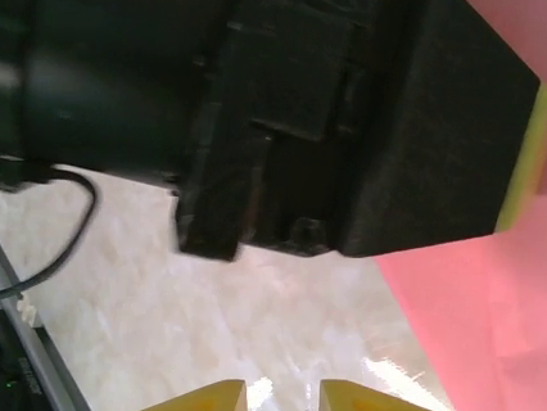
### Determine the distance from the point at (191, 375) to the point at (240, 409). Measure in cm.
~18.4 centimeters.

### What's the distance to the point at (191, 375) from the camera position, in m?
~0.254 meters.

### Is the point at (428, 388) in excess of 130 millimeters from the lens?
Yes.

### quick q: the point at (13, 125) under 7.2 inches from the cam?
Yes.

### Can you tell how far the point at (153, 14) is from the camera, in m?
~0.086 meters.

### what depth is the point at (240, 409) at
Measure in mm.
~82 millimeters.

